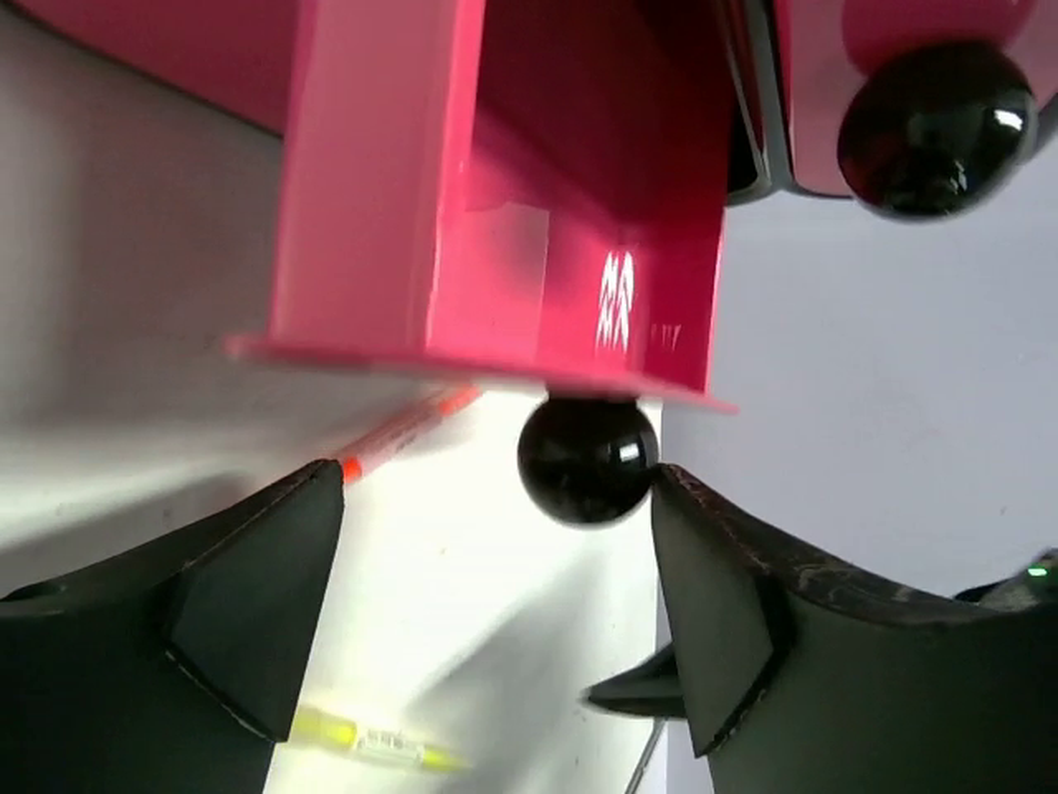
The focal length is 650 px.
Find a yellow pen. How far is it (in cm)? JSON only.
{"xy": [321, 728], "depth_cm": 20.0}
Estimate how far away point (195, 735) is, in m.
0.084
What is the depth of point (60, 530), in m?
0.128
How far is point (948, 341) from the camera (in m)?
0.558
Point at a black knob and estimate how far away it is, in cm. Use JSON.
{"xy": [938, 124], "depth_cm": 11.1}
